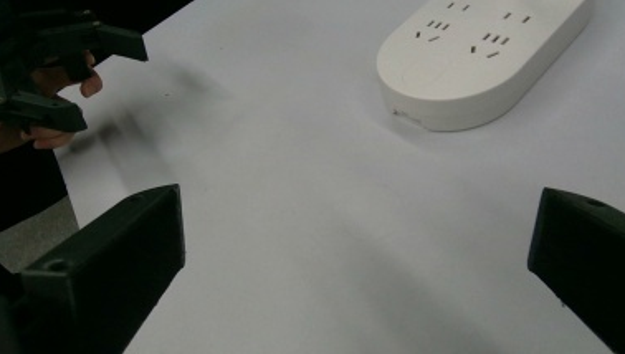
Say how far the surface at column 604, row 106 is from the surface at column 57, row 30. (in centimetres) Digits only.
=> 40.0
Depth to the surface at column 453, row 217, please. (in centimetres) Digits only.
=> 20.0
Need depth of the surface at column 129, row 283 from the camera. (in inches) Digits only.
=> 2.8
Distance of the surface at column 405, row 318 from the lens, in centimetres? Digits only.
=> 17.9
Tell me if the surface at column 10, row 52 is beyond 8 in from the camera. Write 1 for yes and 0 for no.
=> 1
